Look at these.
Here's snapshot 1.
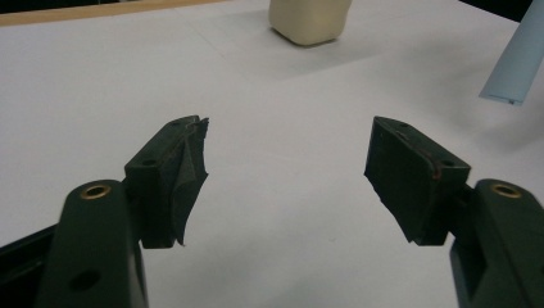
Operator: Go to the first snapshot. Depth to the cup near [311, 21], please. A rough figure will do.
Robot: 318 mm
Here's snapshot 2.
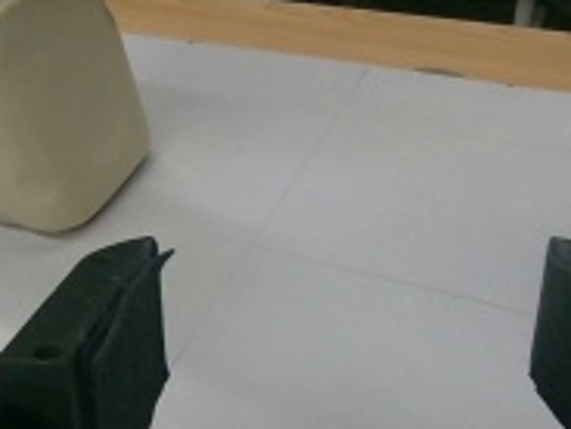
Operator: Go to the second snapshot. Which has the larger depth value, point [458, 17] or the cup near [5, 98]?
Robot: Point [458, 17]
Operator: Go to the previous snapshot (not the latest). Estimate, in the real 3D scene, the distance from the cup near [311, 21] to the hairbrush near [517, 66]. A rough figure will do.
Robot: 198 mm
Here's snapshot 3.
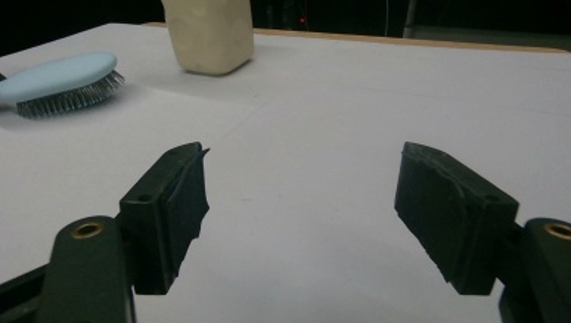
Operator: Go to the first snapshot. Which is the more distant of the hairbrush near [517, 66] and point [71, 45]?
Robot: Point [71, 45]
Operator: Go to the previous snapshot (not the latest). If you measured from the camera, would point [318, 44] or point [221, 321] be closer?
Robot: Point [221, 321]
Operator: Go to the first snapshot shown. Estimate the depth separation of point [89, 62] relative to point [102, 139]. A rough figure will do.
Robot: 69 mm
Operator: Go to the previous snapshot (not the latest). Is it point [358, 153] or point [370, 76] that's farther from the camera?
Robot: Point [370, 76]
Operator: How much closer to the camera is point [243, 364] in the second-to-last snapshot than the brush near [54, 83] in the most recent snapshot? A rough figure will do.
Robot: 52 mm
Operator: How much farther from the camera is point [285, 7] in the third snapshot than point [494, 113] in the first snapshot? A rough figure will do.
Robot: 1571 mm
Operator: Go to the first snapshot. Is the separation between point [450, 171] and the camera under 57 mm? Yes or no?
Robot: No
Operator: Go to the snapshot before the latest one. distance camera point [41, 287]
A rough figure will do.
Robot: 293 mm
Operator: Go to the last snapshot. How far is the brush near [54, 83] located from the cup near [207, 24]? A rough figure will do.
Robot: 161 mm
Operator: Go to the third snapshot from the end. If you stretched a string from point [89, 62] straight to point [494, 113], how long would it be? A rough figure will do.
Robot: 421 mm
